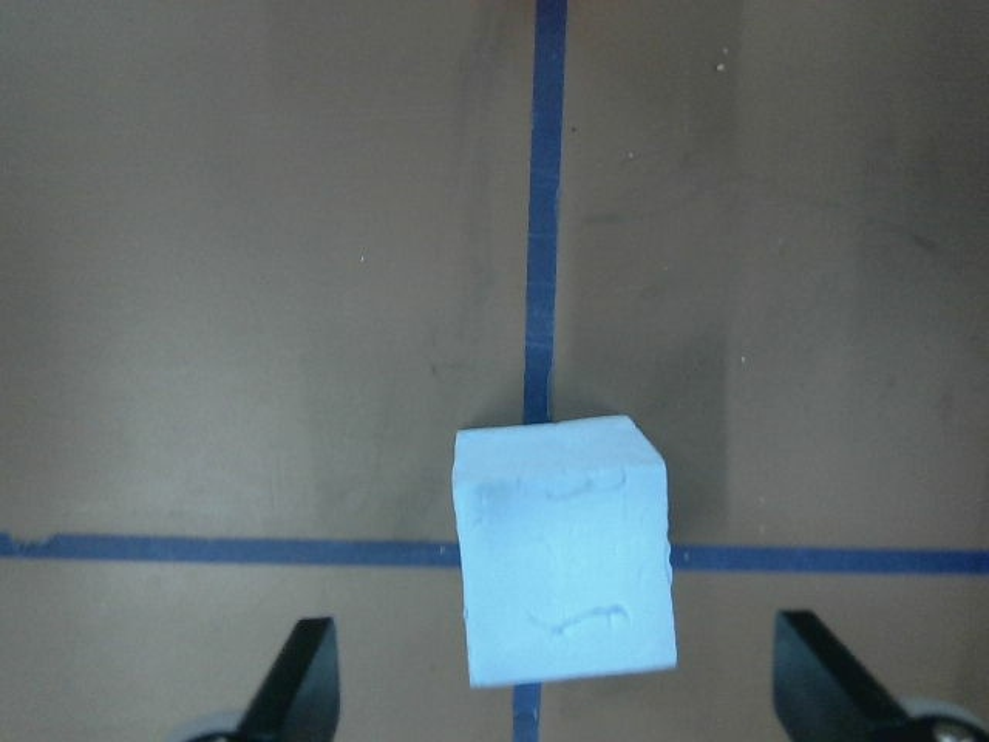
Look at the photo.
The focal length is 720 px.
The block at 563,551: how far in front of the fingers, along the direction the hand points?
37 mm from the fingertips.

